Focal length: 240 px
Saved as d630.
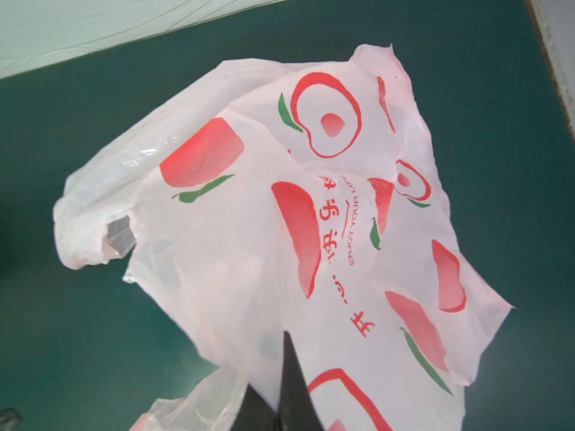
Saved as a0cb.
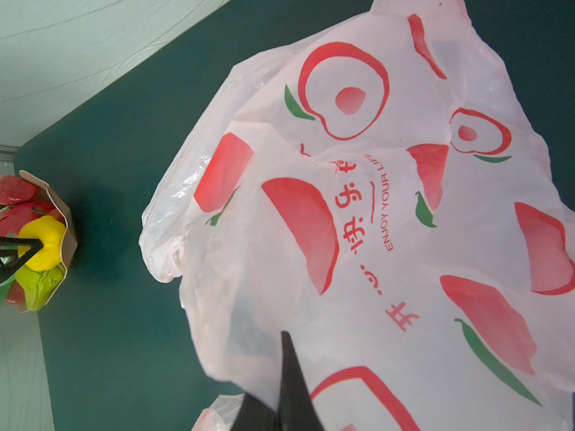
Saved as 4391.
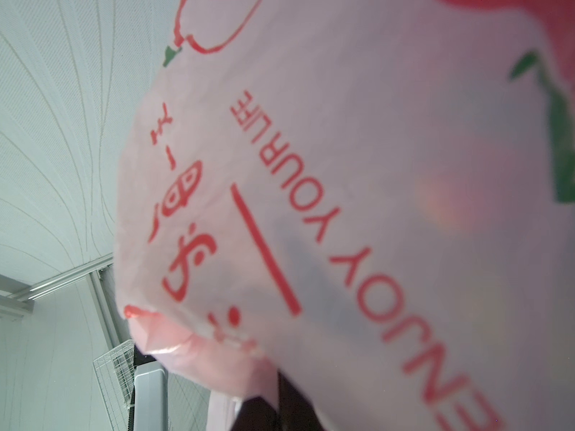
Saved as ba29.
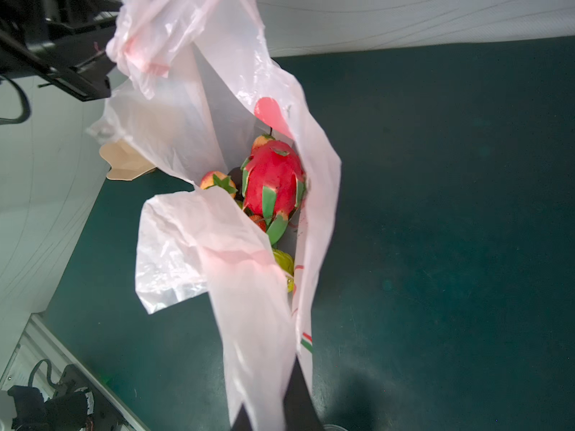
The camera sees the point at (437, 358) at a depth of 305 millimetres.
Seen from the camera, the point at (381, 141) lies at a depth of 411 millimetres.
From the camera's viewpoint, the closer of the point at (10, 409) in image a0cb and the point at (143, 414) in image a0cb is the point at (143, 414) in image a0cb.
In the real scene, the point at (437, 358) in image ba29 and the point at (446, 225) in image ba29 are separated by 158 millimetres, point to point.
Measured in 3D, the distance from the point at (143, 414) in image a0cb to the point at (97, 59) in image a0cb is 616 millimetres.
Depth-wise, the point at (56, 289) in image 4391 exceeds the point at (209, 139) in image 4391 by 609 millimetres.
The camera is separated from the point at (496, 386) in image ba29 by 282 millimetres.
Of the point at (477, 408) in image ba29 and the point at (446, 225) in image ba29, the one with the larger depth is the point at (446, 225) in image ba29.
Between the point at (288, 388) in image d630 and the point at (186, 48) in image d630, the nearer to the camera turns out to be the point at (288, 388) in image d630.
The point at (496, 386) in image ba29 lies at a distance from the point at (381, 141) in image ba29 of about 326 millimetres.
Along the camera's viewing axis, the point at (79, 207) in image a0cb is 493 millimetres out.
